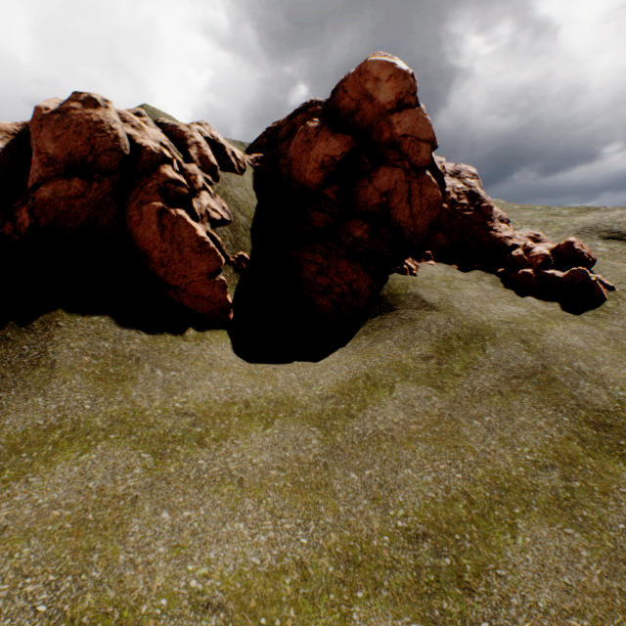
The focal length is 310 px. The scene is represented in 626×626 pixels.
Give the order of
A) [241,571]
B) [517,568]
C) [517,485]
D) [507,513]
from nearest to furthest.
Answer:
[241,571]
[517,568]
[507,513]
[517,485]

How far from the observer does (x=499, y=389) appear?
7.39 m

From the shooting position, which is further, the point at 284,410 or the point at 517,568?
the point at 284,410

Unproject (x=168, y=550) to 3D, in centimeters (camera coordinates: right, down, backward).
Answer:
(-191, 315, -415)

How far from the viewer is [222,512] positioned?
15.6 feet

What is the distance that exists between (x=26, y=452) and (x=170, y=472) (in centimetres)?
242

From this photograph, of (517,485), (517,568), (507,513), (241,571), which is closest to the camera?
(241,571)

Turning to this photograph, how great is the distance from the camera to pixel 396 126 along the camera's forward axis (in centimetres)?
1230

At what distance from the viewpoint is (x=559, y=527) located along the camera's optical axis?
506cm

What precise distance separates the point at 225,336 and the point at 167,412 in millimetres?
2954

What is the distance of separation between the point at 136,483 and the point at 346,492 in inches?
134

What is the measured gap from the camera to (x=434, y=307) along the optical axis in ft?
32.4

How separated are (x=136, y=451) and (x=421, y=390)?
5983 mm

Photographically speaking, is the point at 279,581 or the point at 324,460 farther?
the point at 324,460

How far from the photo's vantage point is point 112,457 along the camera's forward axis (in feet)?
17.0

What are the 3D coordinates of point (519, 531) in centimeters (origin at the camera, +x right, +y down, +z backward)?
(329, 348, -498)

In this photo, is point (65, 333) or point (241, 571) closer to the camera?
point (241, 571)

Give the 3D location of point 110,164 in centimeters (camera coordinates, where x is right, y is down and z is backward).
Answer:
(-524, -382, -808)

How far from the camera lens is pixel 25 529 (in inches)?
163

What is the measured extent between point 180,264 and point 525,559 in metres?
9.35

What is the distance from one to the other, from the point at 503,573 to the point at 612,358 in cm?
656

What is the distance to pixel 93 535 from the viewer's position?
163 inches

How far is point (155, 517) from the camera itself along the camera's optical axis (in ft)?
14.7
